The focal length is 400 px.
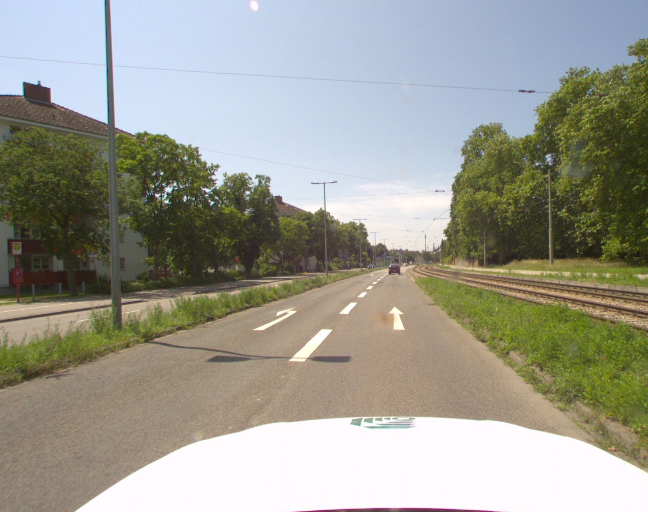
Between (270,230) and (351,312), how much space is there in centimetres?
4104

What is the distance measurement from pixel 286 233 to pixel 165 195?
26657mm

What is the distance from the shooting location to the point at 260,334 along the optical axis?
9145 mm

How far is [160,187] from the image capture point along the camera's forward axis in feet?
115

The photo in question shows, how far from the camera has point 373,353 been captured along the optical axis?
266 inches

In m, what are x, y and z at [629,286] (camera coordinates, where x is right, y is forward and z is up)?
(12.64, 14.86, -1.24)

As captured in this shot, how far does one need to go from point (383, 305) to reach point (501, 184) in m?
48.1

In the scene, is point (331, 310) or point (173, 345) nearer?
point (173, 345)

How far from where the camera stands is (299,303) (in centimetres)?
1624

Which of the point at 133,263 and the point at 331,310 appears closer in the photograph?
the point at 331,310

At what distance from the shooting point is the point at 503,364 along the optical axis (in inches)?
223

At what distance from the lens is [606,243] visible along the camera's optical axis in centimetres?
4169

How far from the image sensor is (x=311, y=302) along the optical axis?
16112mm

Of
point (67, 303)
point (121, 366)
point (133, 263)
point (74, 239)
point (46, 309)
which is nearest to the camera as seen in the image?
point (121, 366)

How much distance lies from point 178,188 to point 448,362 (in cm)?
3841

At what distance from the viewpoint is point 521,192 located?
155 ft

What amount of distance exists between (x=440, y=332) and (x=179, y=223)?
32011 millimetres

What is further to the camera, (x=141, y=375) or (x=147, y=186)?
(x=147, y=186)

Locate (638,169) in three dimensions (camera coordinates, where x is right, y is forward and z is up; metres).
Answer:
(28.01, 32.14, 7.63)

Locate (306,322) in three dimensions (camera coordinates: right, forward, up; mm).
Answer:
(-401, 10860, -1782)

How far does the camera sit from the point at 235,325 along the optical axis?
10.7m

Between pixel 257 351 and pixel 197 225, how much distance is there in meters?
35.4

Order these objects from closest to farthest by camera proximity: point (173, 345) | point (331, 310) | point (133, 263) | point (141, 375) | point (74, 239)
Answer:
point (141, 375) < point (173, 345) < point (331, 310) < point (74, 239) < point (133, 263)
